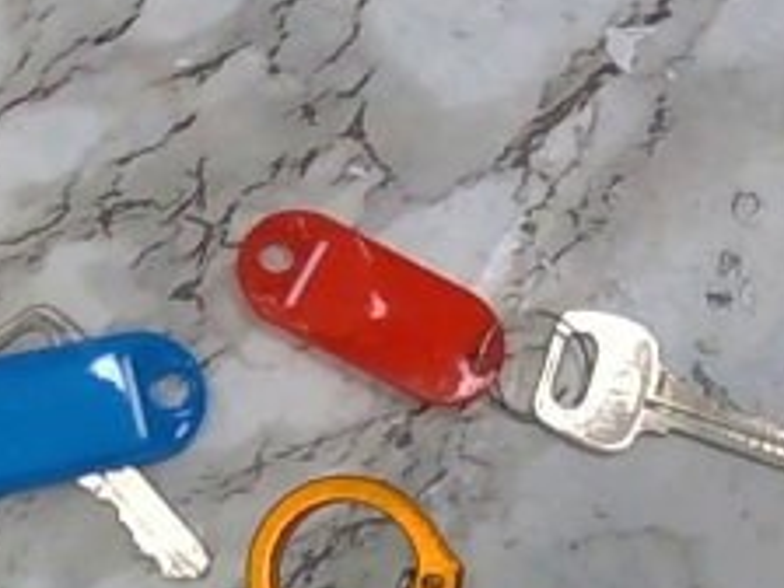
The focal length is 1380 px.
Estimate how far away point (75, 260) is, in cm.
23.1
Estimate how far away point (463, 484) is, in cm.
23.9
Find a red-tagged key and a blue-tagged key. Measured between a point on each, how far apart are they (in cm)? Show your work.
Red-tagged key: at (316, 281), depth: about 23.4 cm
Blue-tagged key: at (43, 414), depth: about 22.1 cm
Offset in the image plane: about 4.8 cm
Depth offset = 23.4 - 22.1 = 1.3 cm
Distance = sqrt(offset in the image plane^2 + depth offset^2) = sqrt(4.8^2 + 1.3^2) = 5.0 cm
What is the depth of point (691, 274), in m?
0.251
